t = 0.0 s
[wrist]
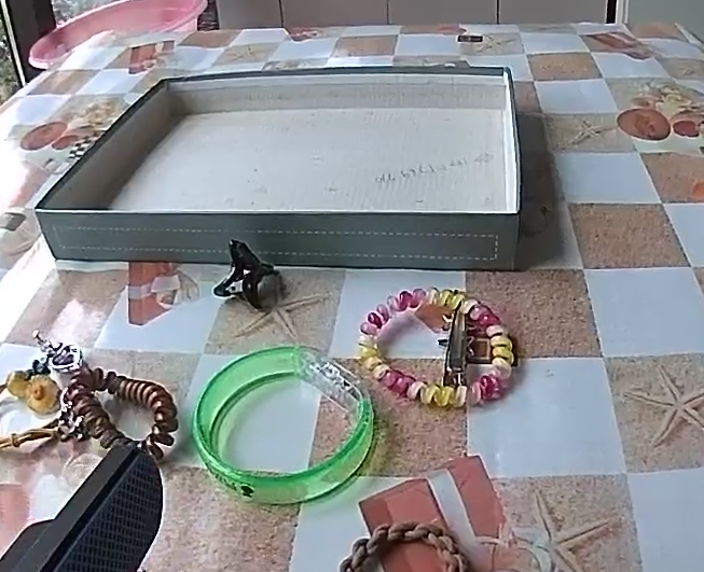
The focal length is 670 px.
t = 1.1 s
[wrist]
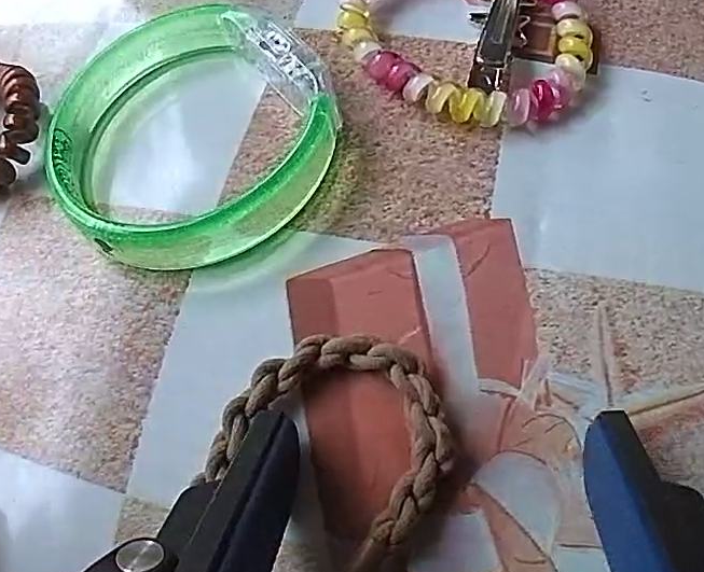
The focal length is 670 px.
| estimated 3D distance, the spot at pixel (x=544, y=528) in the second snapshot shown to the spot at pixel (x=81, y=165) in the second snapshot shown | 14.1 cm |
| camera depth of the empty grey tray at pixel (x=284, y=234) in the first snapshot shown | 35.5 cm |
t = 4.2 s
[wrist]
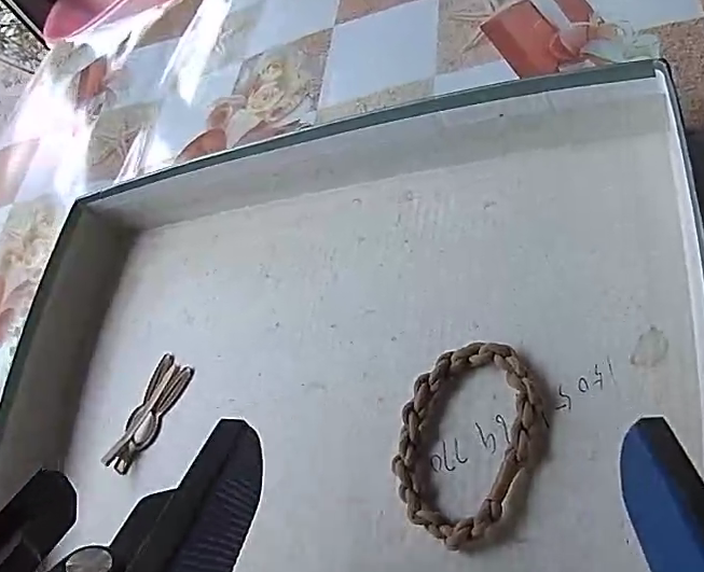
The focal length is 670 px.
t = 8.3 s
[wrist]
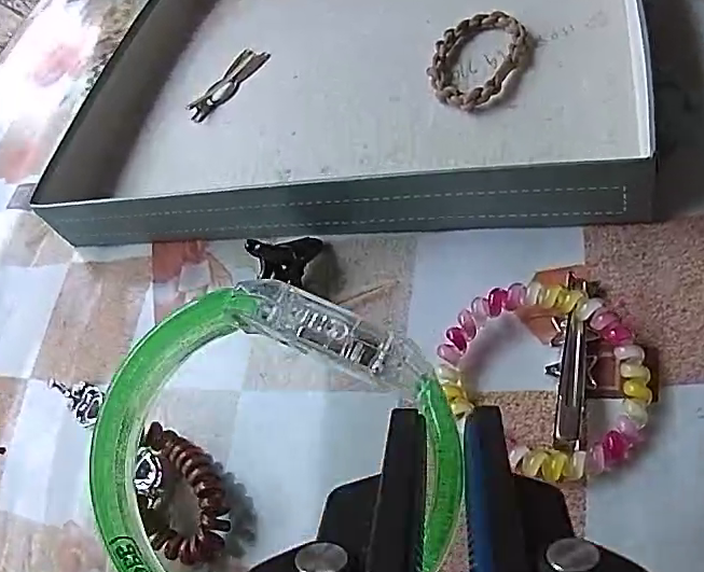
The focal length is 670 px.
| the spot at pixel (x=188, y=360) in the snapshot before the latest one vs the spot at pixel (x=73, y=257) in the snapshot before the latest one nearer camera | the spot at pixel (x=188, y=360) in the snapshot before the latest one |
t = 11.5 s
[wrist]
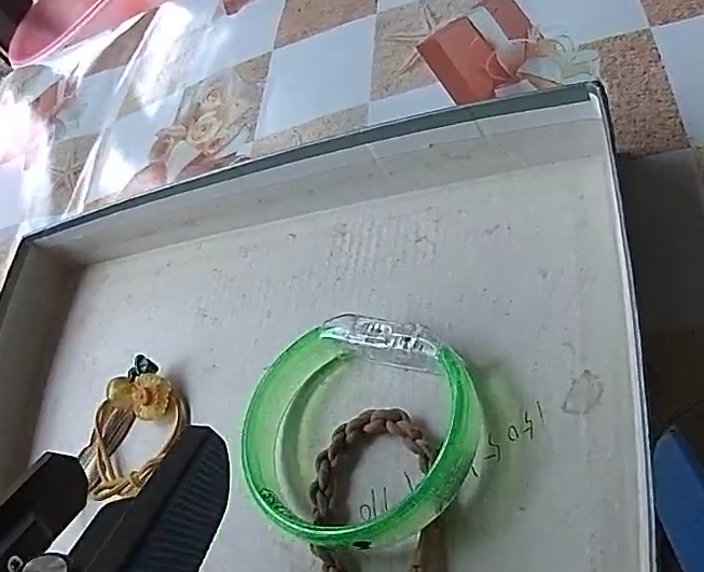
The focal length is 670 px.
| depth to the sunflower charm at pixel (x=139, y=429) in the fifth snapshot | 26.0 cm |
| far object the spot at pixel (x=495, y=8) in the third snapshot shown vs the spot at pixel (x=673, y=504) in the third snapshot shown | the spot at pixel (x=495, y=8) in the third snapshot shown |
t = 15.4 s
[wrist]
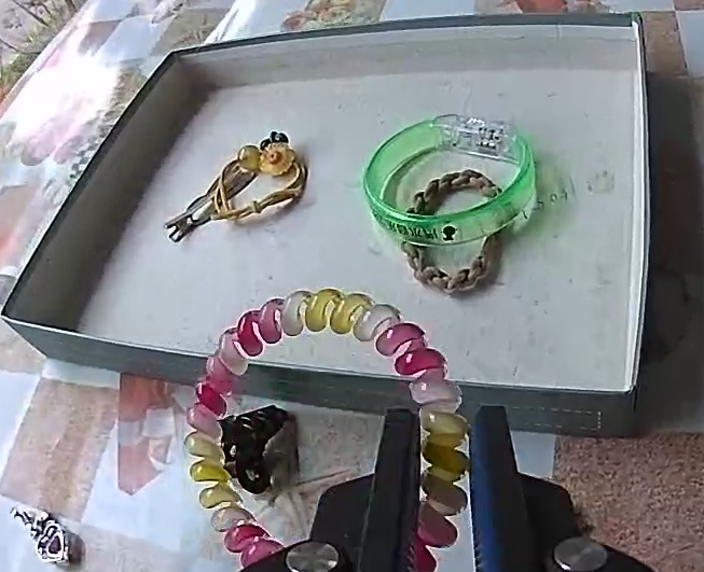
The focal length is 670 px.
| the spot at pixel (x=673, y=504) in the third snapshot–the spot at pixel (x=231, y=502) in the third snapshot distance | 7.0 cm |
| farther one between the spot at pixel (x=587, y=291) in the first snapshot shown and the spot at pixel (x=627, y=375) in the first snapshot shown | the spot at pixel (x=587, y=291) in the first snapshot shown |
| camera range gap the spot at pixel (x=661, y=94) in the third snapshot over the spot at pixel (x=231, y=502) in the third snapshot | 9.7 cm |
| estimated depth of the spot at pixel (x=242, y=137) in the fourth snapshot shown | 32.7 cm |
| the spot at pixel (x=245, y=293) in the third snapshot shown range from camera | 28.0 cm |
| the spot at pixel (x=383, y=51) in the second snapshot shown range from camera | 16.3 cm |
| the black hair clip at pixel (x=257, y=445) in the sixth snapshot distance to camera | 24.5 cm |
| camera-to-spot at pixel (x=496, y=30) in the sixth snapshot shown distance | 32.9 cm |
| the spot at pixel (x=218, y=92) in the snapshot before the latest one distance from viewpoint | 35.9 cm |
